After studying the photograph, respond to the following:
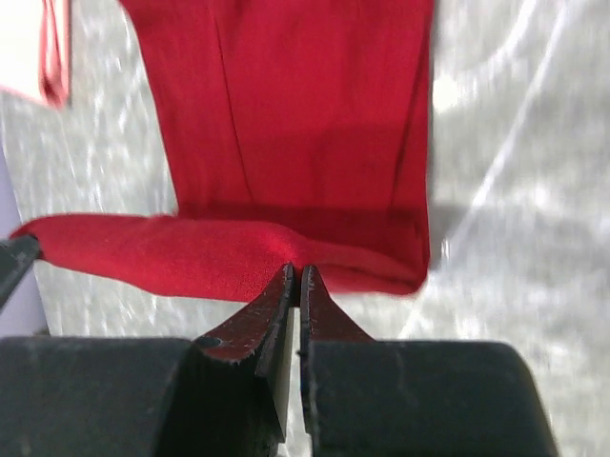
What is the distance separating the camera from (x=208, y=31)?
0.307 meters

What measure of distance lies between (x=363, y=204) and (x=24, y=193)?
575 mm

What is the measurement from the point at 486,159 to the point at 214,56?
0.228 meters

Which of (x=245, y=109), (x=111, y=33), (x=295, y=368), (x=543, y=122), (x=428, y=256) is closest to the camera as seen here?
(x=295, y=368)

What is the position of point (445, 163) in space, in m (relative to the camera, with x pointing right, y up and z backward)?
(0.090, 0.043, -0.253)

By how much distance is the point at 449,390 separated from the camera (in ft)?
0.101

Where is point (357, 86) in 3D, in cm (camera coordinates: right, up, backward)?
(3.1, 9.7, -25.7)

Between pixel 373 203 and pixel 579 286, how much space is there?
140mm

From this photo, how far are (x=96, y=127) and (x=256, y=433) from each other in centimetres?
47.4

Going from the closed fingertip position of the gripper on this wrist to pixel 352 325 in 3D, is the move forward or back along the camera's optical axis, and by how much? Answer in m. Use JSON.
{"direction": "back", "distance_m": 0.062}

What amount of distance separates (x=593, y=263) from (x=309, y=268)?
0.631 feet

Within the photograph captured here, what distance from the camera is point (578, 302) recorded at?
0.234 metres

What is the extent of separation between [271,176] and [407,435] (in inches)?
11.35

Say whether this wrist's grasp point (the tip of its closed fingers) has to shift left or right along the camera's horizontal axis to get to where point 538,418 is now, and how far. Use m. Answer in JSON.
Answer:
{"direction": "right", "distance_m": 0.024}

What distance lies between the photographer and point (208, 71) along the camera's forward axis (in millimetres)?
318

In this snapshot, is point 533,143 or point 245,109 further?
point 245,109

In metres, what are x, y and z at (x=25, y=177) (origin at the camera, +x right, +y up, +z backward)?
(-0.437, 0.075, -0.563)

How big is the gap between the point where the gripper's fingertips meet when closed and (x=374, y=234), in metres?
0.134

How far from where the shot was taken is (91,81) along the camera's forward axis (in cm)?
42.4

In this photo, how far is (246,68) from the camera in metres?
0.295

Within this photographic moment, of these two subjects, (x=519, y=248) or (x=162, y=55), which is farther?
(x=162, y=55)

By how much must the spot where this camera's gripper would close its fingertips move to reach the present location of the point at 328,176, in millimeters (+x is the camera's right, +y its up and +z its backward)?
(17, 56, -133)

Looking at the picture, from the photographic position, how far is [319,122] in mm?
276

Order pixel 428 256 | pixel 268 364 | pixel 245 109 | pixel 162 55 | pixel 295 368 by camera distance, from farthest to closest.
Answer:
pixel 162 55 > pixel 245 109 > pixel 428 256 > pixel 268 364 > pixel 295 368

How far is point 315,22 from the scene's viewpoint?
260 millimetres

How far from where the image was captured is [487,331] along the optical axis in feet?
0.879
